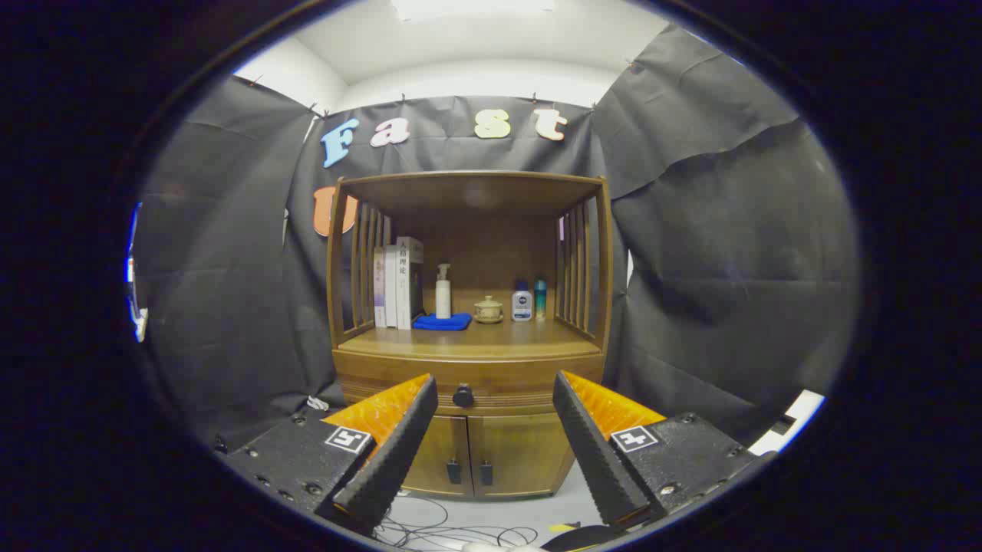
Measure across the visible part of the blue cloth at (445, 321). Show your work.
Physical span: about 15.3 cm
Opposite edges: (414, 321), (471, 321)
Span in the image = 471 - 414 = 57 px
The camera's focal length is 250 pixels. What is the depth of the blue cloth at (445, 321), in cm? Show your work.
Distance from the camera = focal length * physical span / span in the image = 250 * 15.3 / 57 = 67.1 cm
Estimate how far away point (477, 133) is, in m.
1.02
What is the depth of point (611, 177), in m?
1.02
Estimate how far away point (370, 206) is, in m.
0.57
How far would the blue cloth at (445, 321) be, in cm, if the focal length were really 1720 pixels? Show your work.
Distance from the camera = focal length * physical span / span in the image = 1720 * 15.3 / 57 = 461.7 cm
